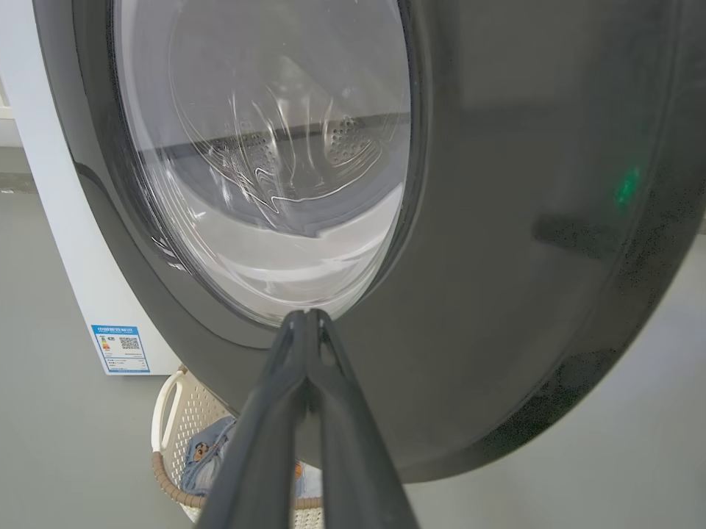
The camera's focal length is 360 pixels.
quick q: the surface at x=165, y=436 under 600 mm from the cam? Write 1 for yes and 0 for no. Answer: 1
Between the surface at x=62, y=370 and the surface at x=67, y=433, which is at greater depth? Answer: Between the surface at x=62, y=370 and the surface at x=67, y=433, the more distant from the lens is the surface at x=62, y=370.
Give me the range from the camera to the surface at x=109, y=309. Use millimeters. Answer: The estimated depth of the surface at x=109, y=309 from the camera is 469 mm.
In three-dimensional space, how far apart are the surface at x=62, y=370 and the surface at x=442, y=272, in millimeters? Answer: A straight line from the surface at x=62, y=370 to the surface at x=442, y=272 would be 683 mm long.
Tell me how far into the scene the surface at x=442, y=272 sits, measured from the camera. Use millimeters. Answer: The surface at x=442, y=272 sits 141 mm from the camera.
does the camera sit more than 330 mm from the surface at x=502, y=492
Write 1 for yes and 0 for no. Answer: 1
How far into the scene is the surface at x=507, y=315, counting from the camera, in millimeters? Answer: From the viewpoint of this photo, the surface at x=507, y=315 is 130 mm away.
